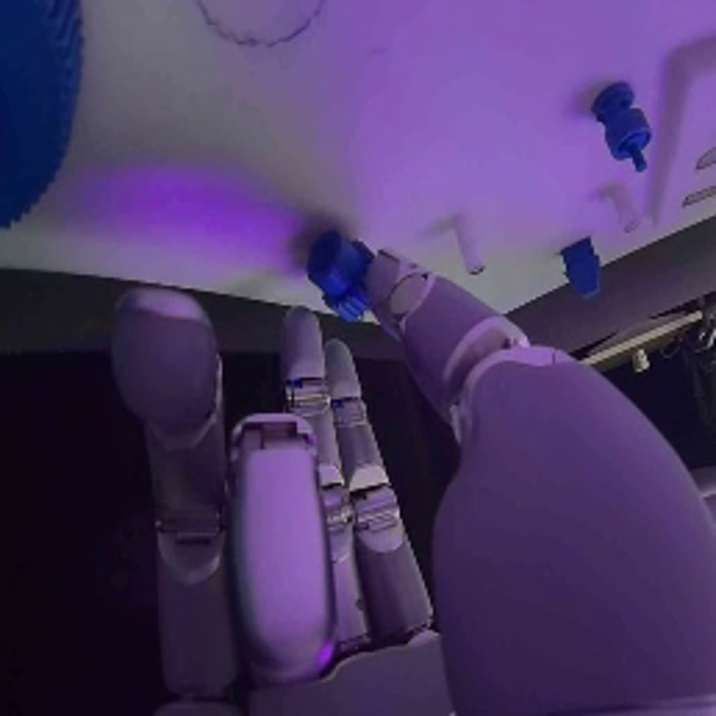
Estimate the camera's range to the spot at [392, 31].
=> 3 inches
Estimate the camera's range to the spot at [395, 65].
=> 3 inches
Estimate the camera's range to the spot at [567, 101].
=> 4 inches
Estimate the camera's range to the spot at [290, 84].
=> 3 inches
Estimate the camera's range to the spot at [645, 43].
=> 3 inches
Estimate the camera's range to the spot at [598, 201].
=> 6 inches
